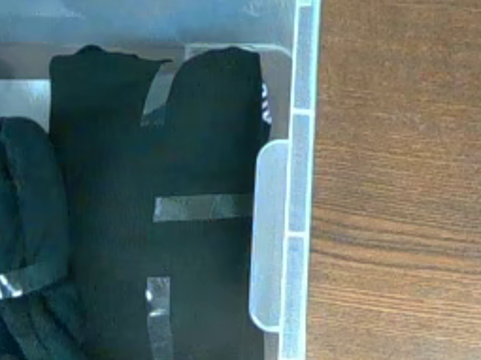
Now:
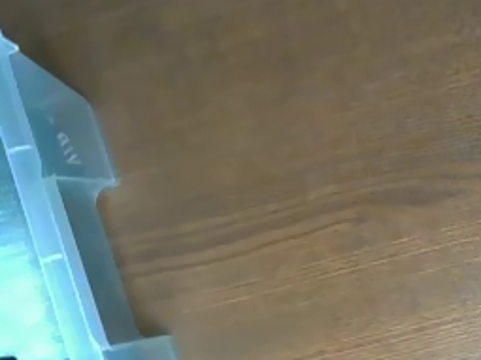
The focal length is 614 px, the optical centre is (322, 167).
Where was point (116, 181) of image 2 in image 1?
hidden
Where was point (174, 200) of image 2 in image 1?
[352, 187]
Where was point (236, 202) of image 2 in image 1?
[413, 214]
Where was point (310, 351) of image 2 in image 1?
out of view
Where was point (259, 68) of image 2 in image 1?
out of view
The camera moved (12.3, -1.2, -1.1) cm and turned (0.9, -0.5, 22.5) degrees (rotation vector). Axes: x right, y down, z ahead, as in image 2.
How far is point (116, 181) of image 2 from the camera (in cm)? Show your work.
Match in image 1: hidden, so can't triangulate
Estimated depth ≈ 40.2 cm
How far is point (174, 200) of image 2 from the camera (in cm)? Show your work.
Match in image 1: (352, 187)
Lens distortion: small
With the camera's turn undone = (352, 187) rotated by (-0.9, 0.5, -22.5) degrees = (364, 182)
Shift in x = 364 - 174 = 190 px
Pixels from centre = 364 - 322 = 42 px
Depth = (focal length · move right - pixels from centre · move ahead) / shift = (614 · 12.3 - 42 · (-1.1)) / 190 = (7552.2 - (-46.2)) / 190 = 7598.4 / 190 = 40.0 cm
